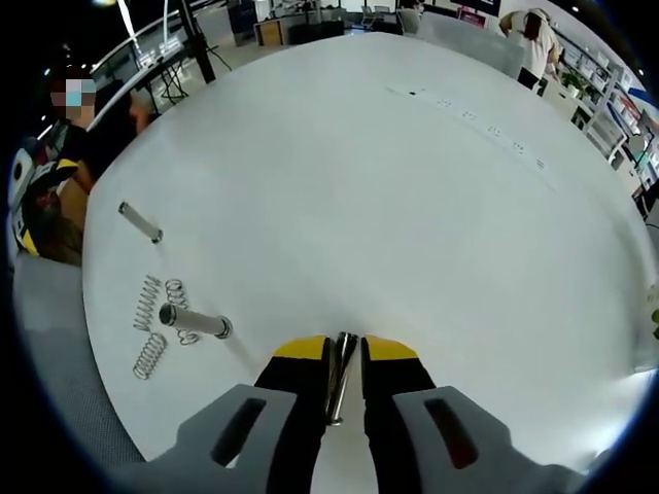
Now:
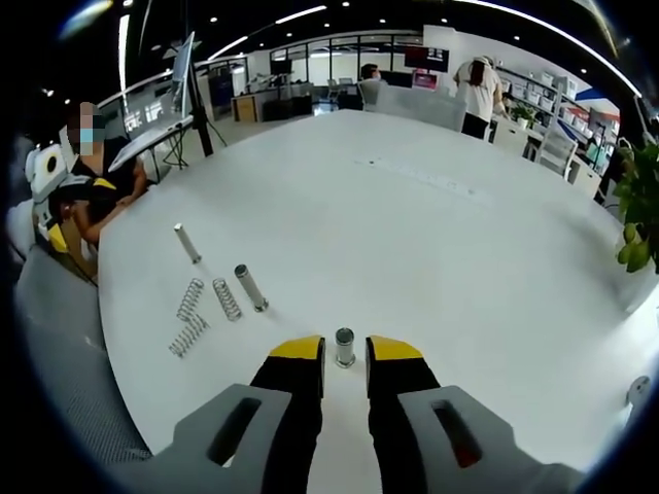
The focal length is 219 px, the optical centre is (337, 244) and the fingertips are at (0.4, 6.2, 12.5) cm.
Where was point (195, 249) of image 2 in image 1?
[153, 226]
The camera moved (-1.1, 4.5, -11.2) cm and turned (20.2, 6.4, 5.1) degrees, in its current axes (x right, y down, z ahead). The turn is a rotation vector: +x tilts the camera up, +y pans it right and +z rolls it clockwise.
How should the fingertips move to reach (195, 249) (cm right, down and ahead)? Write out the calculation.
Same point in image 1: (153, 226)
Lens distortion: too large to triangulate
Estimated depth ≈ 24.3 cm
Right of the camera ≈ -18.7 cm
Down from the camera ≈ 0.7 cm
From the fingertips = (right, down, depth) - fingertips = (-18.7, 0.7, 24.3) - (0.4, 6.2, 12.5) = (-19.1, -5.5, 11.8) cm
Would closing now pinch that exact spot? no
